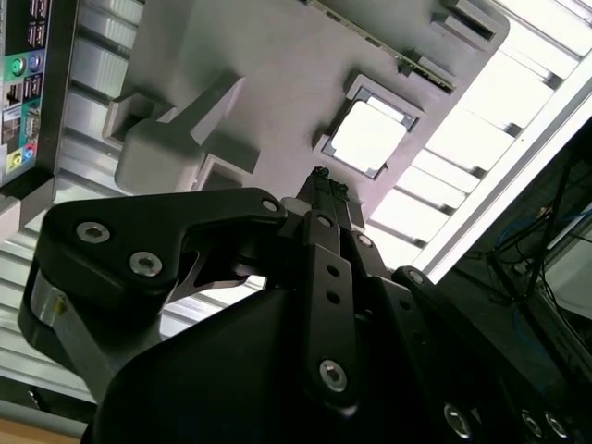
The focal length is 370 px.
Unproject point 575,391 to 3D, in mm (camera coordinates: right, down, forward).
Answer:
(663, 405, 856)

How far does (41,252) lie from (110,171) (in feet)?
0.870

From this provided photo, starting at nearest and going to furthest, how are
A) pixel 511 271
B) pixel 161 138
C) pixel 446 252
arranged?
pixel 161 138
pixel 446 252
pixel 511 271

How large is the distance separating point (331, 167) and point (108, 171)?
188mm

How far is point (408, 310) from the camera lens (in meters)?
0.092

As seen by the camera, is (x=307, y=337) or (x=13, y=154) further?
(x=13, y=154)

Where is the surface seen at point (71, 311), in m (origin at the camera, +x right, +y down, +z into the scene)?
(-0.043, 0.018, 0.070)

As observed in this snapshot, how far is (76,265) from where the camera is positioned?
6.8 centimetres

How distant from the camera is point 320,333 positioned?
2.80 inches

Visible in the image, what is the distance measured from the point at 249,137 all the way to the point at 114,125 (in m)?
0.094

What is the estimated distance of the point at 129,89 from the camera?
26.7cm

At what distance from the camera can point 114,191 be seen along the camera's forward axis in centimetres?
32.1

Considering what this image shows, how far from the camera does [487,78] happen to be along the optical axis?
0.843 ft

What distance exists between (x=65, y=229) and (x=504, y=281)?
4.105ft

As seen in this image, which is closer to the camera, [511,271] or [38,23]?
[38,23]

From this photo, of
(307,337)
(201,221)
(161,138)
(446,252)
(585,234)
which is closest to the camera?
(307,337)

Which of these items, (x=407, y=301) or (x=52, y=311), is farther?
(x=407, y=301)

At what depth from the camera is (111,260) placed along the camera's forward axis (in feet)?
0.229

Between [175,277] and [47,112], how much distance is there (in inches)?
10.31

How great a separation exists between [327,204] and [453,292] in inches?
56.71

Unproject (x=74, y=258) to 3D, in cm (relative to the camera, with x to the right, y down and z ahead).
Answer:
(-4.1, 0.7, 6.8)

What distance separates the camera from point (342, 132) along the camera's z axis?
26.1 cm

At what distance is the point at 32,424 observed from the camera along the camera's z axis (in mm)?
785
